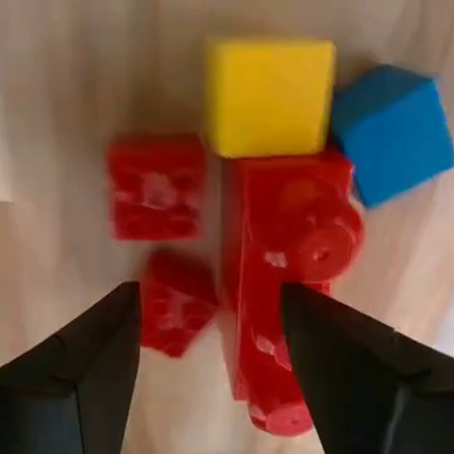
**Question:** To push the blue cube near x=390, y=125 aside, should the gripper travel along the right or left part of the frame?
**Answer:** right

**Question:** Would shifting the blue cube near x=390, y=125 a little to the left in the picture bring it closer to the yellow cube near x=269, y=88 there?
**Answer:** yes

